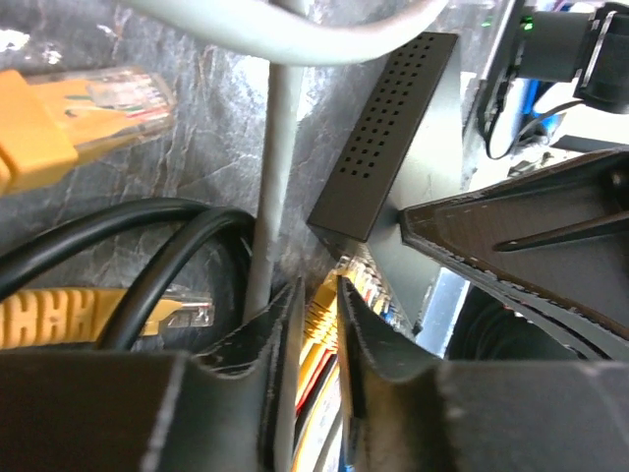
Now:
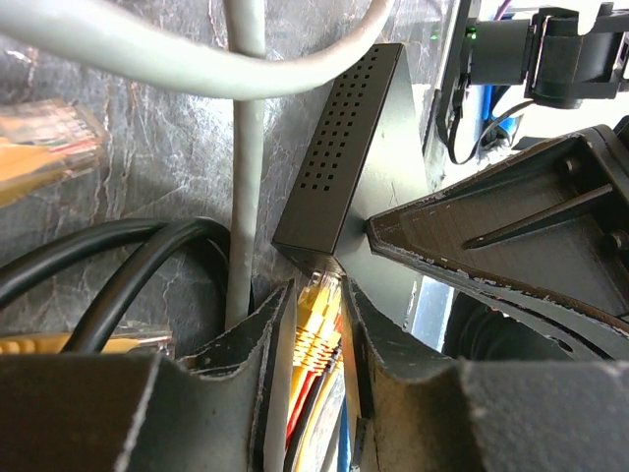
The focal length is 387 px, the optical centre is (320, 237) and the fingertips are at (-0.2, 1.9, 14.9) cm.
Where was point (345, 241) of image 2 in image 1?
[378, 229]
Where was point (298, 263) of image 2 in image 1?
[329, 245]
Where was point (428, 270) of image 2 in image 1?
[456, 267]
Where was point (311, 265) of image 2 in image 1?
[341, 248]
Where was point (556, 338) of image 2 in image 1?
[575, 349]
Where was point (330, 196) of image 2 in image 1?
[369, 183]
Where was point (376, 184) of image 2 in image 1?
[414, 175]
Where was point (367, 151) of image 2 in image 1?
[410, 143]
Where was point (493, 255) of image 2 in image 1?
[524, 260]
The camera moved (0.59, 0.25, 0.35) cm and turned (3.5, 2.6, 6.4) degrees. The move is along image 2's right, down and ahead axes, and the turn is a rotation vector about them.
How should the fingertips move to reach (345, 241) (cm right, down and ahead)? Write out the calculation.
In image 1: (378, 229)
Lens distortion: small
Without the rotation = (378, 229) rotated by (-3.5, -2.6, -6.4) degrees = (360, 247)
Shift in x = 360 − 345 = 15 px
Pixels from centre = 360 − 320 = 40 px
Depth = (focal length × move right − pixels from centre × move ahead) ÷ shift = (387 × 0.59 − 40 × 0.35) ÷ 15 = (228.33 − 14) ÷ 15 = 214.33 ÷ 15 = 14.3 cm
Right of the camera = (x − centre x) × depth ÷ focal length = (345 − 320) × 14.3 ÷ 387 = 0.9 cm
Down from the camera = (y − centre y) × depth ÷ focal length = (241 − 237) × 14.3 ÷ 387 = 0.1 cm
Offset = (right, down, depth) − fingertips = (0.9, 0.1, 14.3) − (-0.2, 1.9, 14.9) = (1.1, -1.8, -0.6) cm
Would the fingertips close on that exact spot? maybe
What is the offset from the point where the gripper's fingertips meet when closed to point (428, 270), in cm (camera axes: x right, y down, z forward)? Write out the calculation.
In image 1: (456, 267)
Lens distortion: small
Without the rotation = (456, 267) rotated by (-3.5, -2.6, -6.4) degrees = (441, 276)
Shift in x = 441 − 428 = 13 px
Pixels from centre = 441 − 320 = 121 px
Depth = (focal length × move right − pixels from centre × move ahead) ÷ shift = (387 × 0.59 − 121 × 0.35) ÷ 13 = (228.33 − 42.35) ÷ 13 = 185.98 ÷ 13 = 14.3 cm
Right of the camera = (x − centre x) × depth ÷ focal length = (428 − 320) × 14.3 ÷ 387 = 4.0 cm
Down from the camera = (y − centre y) × depth ÷ focal length = (270 − 237) × 14.3 ÷ 387 = 1.2 cm
Offset = (right, down, depth) − fingertips = (4.0, 1.2, 14.3) − (-0.2, 1.9, 14.9) = (4.2, -0.7, -0.6) cm
Would the fingertips close on that exact spot? maybe
